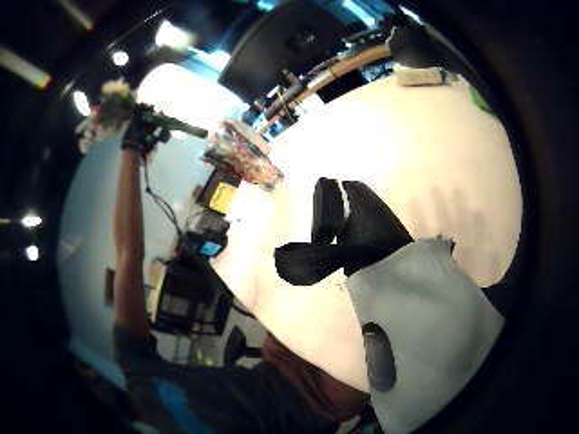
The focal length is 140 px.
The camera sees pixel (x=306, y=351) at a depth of 15.9 centimetres.
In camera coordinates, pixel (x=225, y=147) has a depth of 29.4 centimetres.
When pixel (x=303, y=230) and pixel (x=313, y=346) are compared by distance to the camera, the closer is pixel (x=313, y=346).
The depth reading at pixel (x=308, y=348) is 16.1 centimetres.
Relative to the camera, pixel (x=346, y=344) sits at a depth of 13.0 centimetres.
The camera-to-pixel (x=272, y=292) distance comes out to 26.3 centimetres.
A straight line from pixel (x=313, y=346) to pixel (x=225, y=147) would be 42.7 centimetres long.
